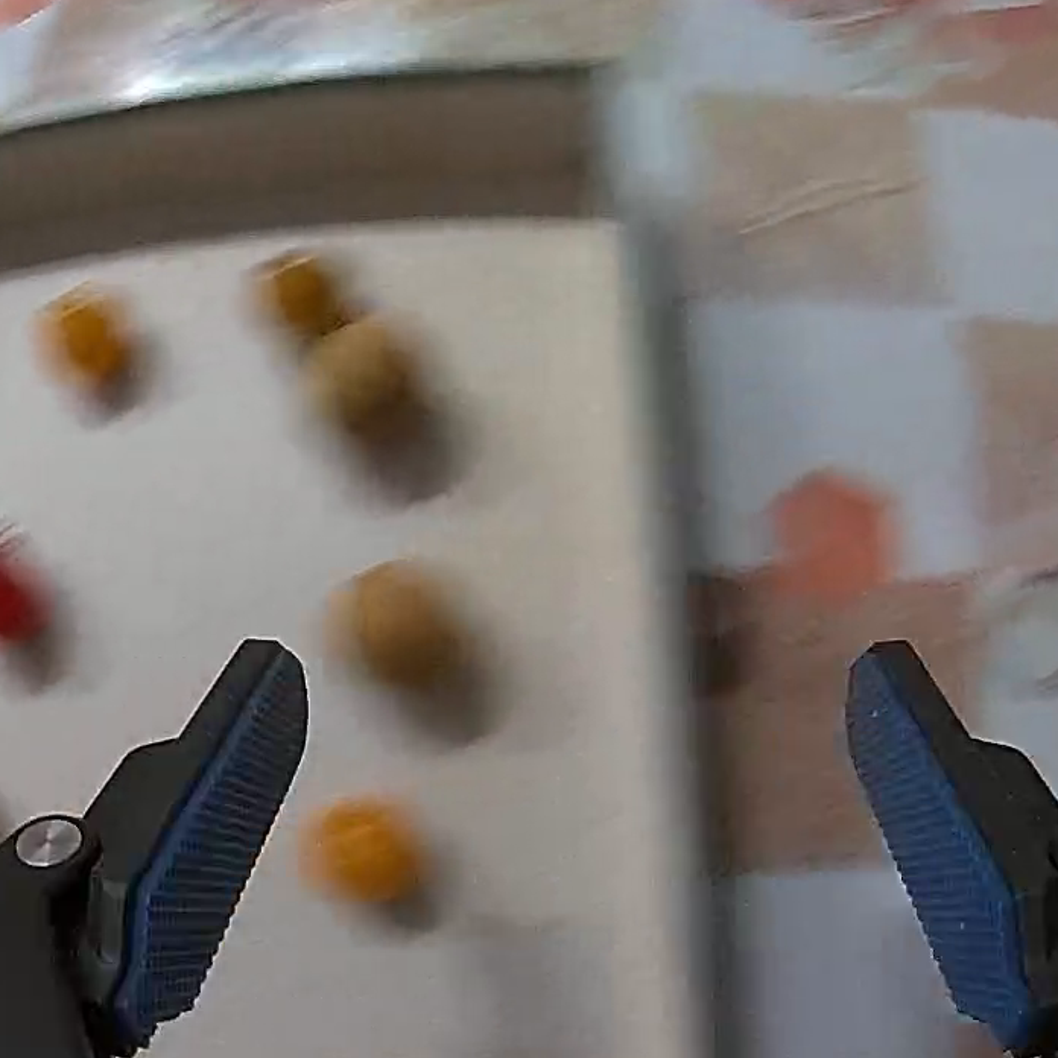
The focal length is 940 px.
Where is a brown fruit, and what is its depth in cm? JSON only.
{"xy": [400, 628], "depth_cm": 16.5}
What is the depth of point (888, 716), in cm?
10.1
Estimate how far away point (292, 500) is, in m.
0.195
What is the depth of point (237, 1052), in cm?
15.2
